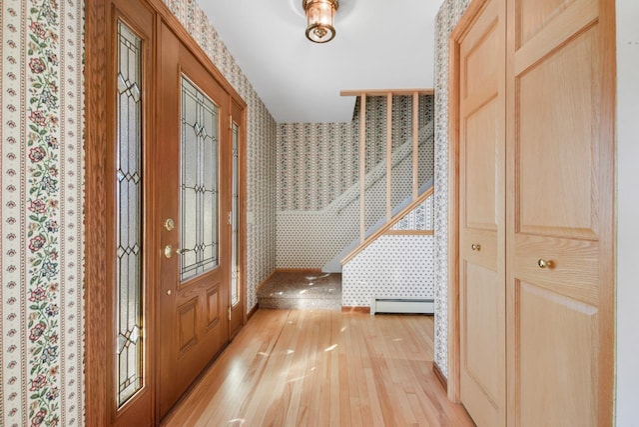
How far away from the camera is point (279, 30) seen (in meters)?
2.32

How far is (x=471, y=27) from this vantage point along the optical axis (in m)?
1.67

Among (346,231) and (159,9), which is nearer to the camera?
(159,9)

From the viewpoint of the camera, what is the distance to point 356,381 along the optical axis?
205 cm

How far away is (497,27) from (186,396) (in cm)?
269

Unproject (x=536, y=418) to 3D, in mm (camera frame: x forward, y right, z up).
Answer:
(1111, 817, -770)

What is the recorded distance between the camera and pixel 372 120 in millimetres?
5125

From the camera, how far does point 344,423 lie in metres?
1.64

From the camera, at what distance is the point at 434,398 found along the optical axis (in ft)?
6.10

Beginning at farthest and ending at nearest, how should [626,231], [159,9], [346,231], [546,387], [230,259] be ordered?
1. [346,231]
2. [230,259]
3. [159,9]
4. [546,387]
5. [626,231]

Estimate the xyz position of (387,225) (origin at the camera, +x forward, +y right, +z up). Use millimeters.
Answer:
(3463, 802, -140)

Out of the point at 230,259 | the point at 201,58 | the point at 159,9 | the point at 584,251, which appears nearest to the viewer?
the point at 584,251

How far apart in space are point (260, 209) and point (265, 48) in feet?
6.51

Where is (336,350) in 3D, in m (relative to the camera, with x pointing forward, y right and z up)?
(2.53, 0.15, -1.17)

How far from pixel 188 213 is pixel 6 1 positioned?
129 centimetres

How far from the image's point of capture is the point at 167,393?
1.70m

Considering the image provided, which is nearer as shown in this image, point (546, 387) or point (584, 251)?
point (584, 251)

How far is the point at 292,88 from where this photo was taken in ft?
11.4

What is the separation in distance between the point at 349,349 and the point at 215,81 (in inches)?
98.8

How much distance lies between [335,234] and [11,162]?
442cm

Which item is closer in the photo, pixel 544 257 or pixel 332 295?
pixel 544 257

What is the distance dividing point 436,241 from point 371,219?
2.91 metres

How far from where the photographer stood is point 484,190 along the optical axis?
152 centimetres
